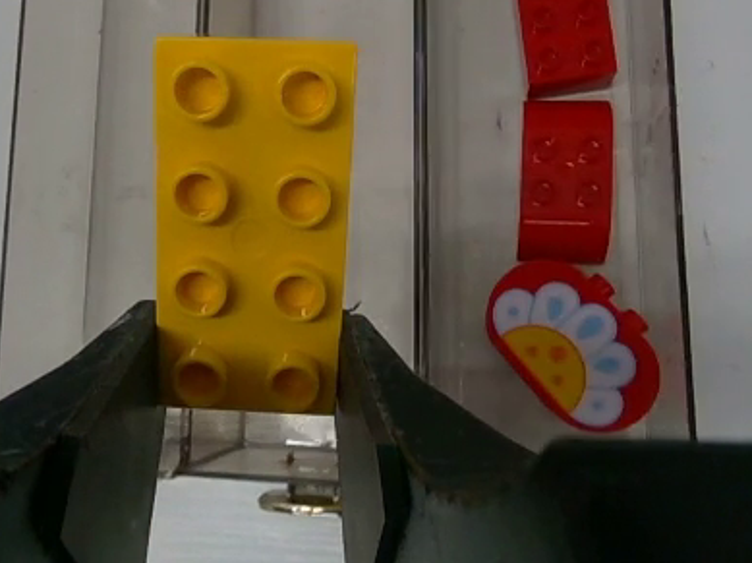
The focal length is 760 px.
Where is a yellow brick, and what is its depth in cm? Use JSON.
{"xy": [252, 113], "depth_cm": 12.4}
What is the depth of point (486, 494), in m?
0.040
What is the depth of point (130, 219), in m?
0.343
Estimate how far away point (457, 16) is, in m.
0.316
